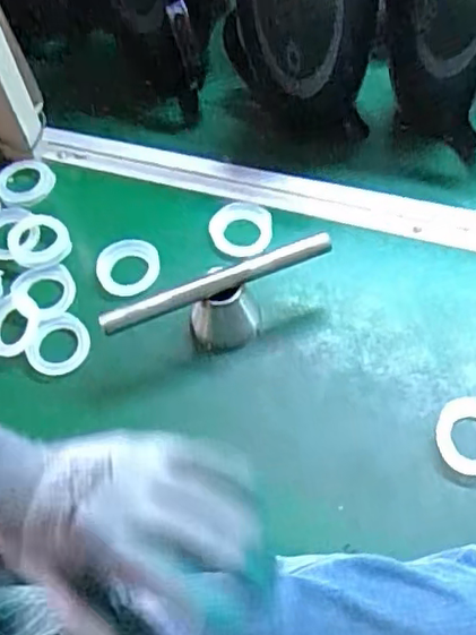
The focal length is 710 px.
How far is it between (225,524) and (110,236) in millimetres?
407

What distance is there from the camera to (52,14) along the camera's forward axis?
83.5 centimetres

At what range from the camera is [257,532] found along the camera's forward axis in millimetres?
369

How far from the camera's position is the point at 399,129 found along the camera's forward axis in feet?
2.629

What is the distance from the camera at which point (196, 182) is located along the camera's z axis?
73.9 centimetres

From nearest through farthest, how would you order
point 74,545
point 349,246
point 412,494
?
1. point 74,545
2. point 412,494
3. point 349,246

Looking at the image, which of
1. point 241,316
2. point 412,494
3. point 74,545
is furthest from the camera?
point 241,316

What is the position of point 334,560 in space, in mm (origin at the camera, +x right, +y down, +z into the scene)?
(59, 149, 425)

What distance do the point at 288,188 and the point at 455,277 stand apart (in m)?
0.187

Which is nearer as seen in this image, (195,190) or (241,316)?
(241,316)

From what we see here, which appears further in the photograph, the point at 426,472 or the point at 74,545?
the point at 426,472

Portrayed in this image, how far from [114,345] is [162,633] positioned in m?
0.302

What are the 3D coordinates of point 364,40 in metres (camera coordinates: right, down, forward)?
(0.123, -0.268, 0.705)

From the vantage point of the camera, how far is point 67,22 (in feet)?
2.731

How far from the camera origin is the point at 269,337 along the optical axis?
24.77 inches

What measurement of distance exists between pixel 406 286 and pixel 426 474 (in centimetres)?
18.5

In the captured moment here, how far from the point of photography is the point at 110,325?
57.5 cm

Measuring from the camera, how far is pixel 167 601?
1.191 ft

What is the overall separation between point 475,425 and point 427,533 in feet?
0.327

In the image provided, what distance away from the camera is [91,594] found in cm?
36.9

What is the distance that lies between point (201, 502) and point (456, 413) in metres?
0.277

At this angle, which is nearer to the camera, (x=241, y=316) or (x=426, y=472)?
(x=426, y=472)

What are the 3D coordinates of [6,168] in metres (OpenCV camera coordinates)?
(-0.247, -0.158, 0.771)
